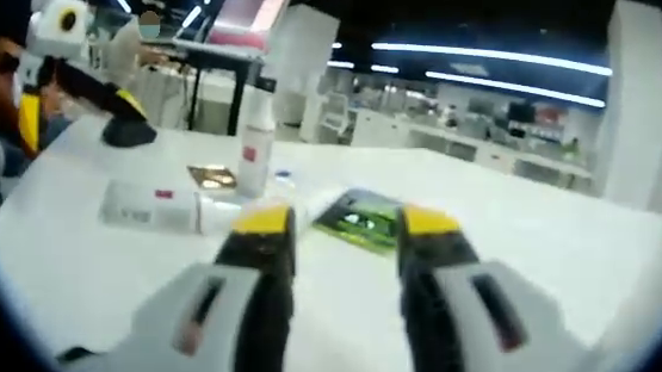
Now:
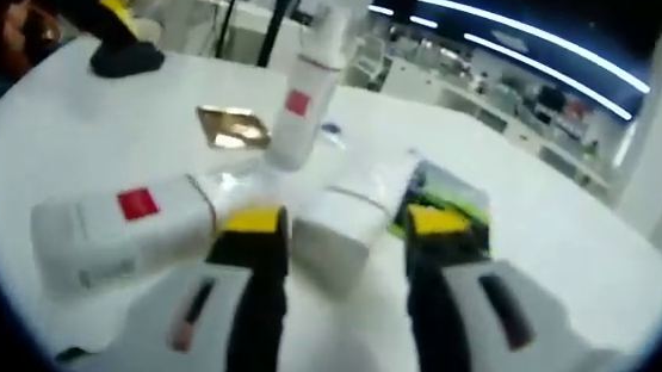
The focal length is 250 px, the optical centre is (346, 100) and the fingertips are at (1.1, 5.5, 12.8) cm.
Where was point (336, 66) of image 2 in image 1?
[270, 128]
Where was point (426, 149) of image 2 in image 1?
[370, 182]
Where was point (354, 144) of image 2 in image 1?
[303, 183]
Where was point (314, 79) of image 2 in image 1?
[257, 139]
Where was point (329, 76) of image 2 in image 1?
[267, 136]
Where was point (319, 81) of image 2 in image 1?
[260, 140]
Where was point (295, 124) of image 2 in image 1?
[249, 168]
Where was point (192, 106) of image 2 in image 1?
[184, 165]
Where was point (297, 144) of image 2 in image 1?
[252, 180]
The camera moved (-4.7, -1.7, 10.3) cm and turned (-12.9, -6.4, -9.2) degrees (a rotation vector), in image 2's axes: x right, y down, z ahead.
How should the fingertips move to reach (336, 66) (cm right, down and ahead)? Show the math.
Same point in image 1: (270, 128)
Lens distortion: too large to triangulate
Depth by eye ≈ 16.8 cm
Right of the camera = (x − centre x) × depth / focal length = (336 − 346) × 16.8 / 250 = -0.7 cm
Down from the camera = (y − centre y) × depth / focal length = (66 − 100) × 16.8 / 250 = -2.3 cm
From the fingertips = (right, down, depth) − fingertips = (-0.7, -2.3, 16.8) − (1.1, 5.5, 12.8) = (-1.8, -7.8, 4.0) cm
Would closing now pinch that exact spot? no
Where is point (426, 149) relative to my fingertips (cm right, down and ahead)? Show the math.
Same point in image 1: (370, 182)
Lens distortion: too large to triangulate
Depth by eye ≈ 35.3 cm
Right of the camera ≈ 11.9 cm
Down from the camera ≈ 7.3 cm
From the fingertips = (right, down, depth) − fingertips = (11.9, 7.3, 35.3) − (1.1, 5.5, 12.8) = (10.8, 1.8, 22.5) cm
Would closing now pinch that exact spot? no
